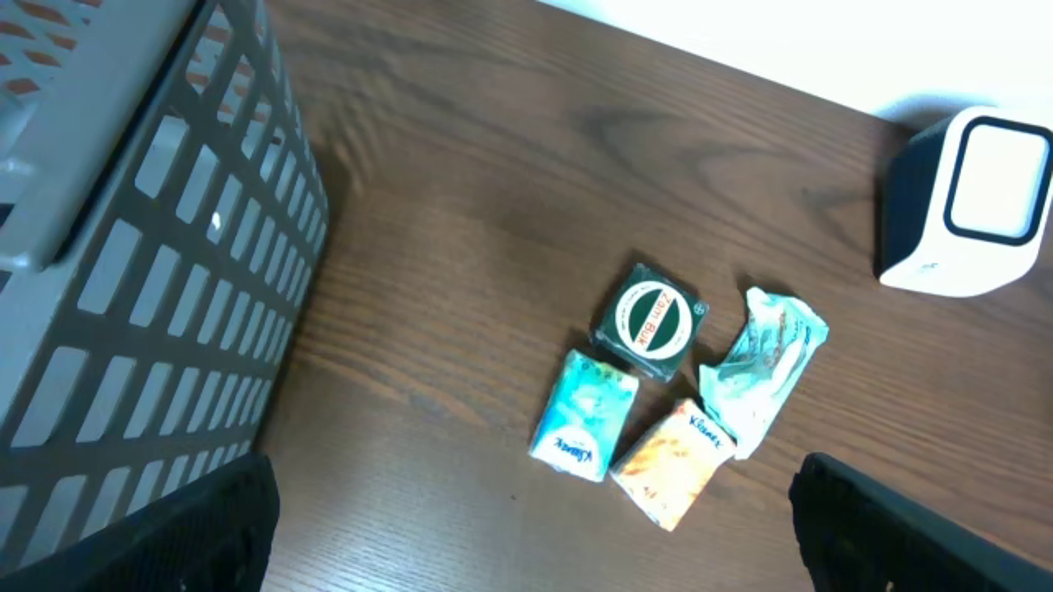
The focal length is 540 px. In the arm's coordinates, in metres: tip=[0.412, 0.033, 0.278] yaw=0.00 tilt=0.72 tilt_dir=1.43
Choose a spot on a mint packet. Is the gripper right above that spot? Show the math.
Mint packet: at (594, 392)
Spot straight below the gripper: (476, 449)
Gap right in the picture: about 0.076 m
Gap up in the picture: about 0.039 m
Picture right, in the arm's axes = (cos(yaw), sin(yaw)) = (cos(0.00), sin(0.00)) = (1.000, 0.000)
Picture up, in the arm's axes = (-sin(yaw), cos(yaw)) = (0.000, 1.000)
Move = gap right * picture right + gap up * picture up = 0.076 * (1.000, 0.000) + 0.039 * (0.000, 1.000) = (0.076, 0.039) m
Goal = tip + move = (0.412, 0.033) + (0.076, 0.039) = (0.488, 0.072) m
Length of the move = sqrt(0.076^2 + 0.039^2) = 0.085 m
Lined up (within 0.02 m)? 0.085 >= 0.02, so no
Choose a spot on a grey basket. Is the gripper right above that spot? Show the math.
Grey basket: at (166, 203)
Spot straight below the gripper: (476, 449)
Gap right in the picture: about -0.105 m
Gap up in the picture: about 0.076 m
Picture right, in the arm's axes = (cos(yaw), sin(yaw)) = (cos(0.00), sin(0.00)) = (1.000, 0.000)
Picture up, in the arm's axes = (-sin(yaw), cos(yaw)) = (0.000, 1.000)
Move = gap right * picture right + gap up * picture up = -0.105 * (1.000, 0.000) + 0.076 * (0.000, 1.000) = (-0.105, 0.076) m
Goal = tip + move = (0.412, 0.033) + (-0.105, 0.076) = (0.307, 0.109) m
Length of the move = sqrt((-0.105)^2 + 0.076^2) = 0.130 m
Lined up (within 0.02 m)? 0.130 >= 0.02, so no
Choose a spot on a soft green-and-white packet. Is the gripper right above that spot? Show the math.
Soft green-and-white packet: at (744, 387)
Spot straight below the gripper: (476, 449)
Gap right in the picture: about 0.178 m
Gap up in the picture: about 0.044 m
Picture right, in the arm's axes = (cos(yaw), sin(yaw)) = (cos(0.00), sin(0.00)) = (1.000, 0.000)
Picture up, in the arm's axes = (-sin(yaw), cos(yaw)) = (0.000, 1.000)
Move = gap right * picture right + gap up * picture up = 0.178 * (1.000, 0.000) + 0.044 * (0.000, 1.000) = (0.178, 0.044) m
Goal = tip + move = (0.412, 0.033) + (0.178, 0.044) = (0.590, 0.077) m
Length of the move = sqrt(0.178^2 + 0.044^2) = 0.183 m
Lined up (within 0.02 m)? 0.183 >= 0.02, so no
